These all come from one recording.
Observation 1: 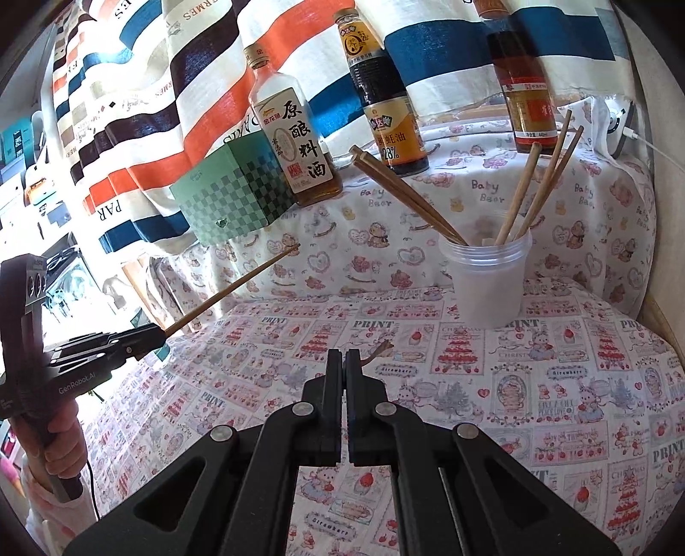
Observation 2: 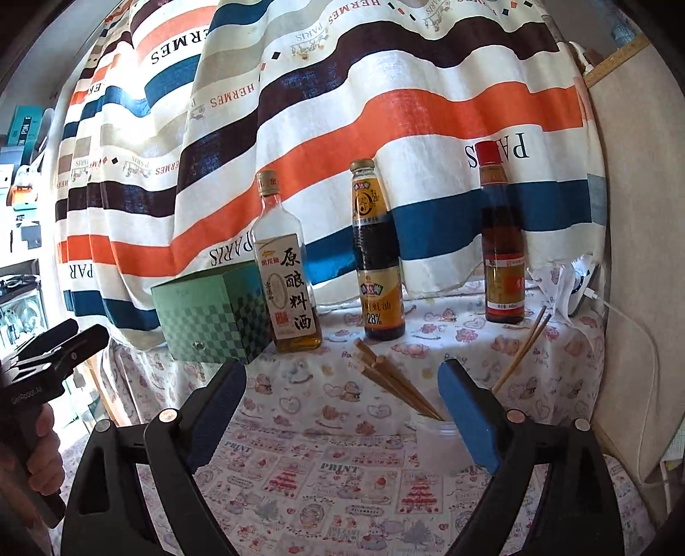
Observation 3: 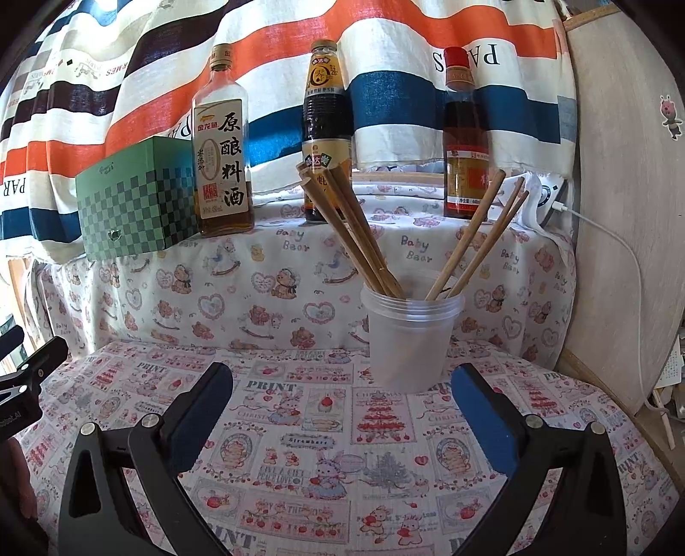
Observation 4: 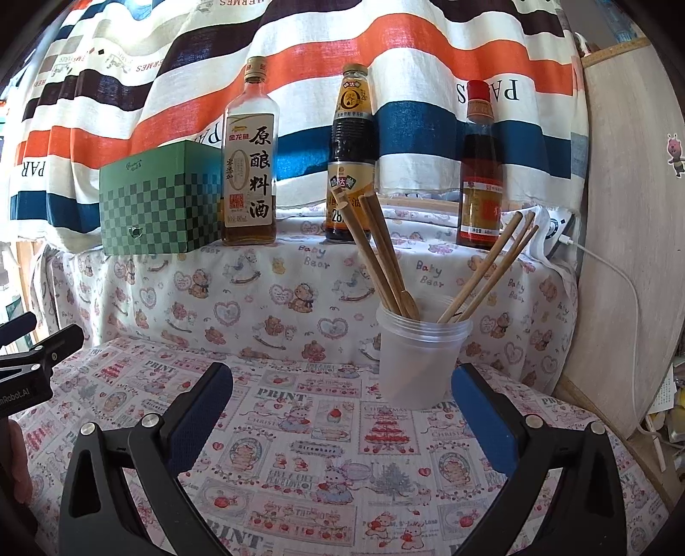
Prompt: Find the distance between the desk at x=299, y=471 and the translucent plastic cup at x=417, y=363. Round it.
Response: About 14 centimetres.

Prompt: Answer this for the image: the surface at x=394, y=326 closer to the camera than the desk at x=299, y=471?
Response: no

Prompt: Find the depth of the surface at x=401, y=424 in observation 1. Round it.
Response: It's roughly 7 centimetres from the lens.

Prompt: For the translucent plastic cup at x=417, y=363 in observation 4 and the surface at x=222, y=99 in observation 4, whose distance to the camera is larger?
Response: The farther one is the surface at x=222, y=99 in observation 4.

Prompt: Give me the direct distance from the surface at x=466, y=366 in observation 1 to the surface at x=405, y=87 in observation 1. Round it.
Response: About 31 centimetres, straight-line.

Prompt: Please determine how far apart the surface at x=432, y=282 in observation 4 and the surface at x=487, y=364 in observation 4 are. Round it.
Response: Roughly 16 centimetres.

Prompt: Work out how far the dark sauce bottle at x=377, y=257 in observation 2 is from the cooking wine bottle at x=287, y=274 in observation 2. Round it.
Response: Best guess: 12 centimetres.

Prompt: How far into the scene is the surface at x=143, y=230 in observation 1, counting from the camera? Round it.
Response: Approximately 47 centimetres.

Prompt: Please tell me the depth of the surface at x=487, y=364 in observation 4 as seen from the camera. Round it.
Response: Approximately 32 centimetres.

